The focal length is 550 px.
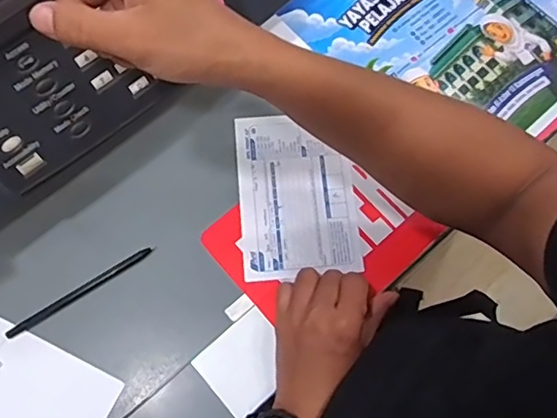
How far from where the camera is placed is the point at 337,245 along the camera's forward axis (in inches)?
19.59

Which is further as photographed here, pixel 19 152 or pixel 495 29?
pixel 495 29

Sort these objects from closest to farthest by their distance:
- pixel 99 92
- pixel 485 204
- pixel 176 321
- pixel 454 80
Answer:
pixel 485 204, pixel 99 92, pixel 176 321, pixel 454 80

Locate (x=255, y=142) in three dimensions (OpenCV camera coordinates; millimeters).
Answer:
(-22, -64, 529)

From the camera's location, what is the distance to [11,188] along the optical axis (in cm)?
43.1

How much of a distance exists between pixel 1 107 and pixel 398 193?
0.299 m

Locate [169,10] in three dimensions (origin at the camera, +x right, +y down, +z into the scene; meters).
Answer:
(-0.061, -0.111, 0.308)

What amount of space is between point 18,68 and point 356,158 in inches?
9.85

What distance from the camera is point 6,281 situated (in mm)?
486

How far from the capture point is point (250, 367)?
0.466m

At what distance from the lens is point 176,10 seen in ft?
1.015

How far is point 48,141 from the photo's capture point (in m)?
0.427

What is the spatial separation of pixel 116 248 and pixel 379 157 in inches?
10.00

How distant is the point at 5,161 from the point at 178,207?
0.151m

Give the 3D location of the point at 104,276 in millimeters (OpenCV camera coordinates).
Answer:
(-154, 60, 487)

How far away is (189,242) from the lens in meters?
0.496

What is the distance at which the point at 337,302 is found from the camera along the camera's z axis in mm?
435

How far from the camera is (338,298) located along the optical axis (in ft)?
1.435

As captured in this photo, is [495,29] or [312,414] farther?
[495,29]

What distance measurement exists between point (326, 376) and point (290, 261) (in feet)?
0.369

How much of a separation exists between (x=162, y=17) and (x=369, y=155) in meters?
0.168

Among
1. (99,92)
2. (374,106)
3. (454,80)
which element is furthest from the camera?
(454,80)

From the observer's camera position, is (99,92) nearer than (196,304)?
Yes
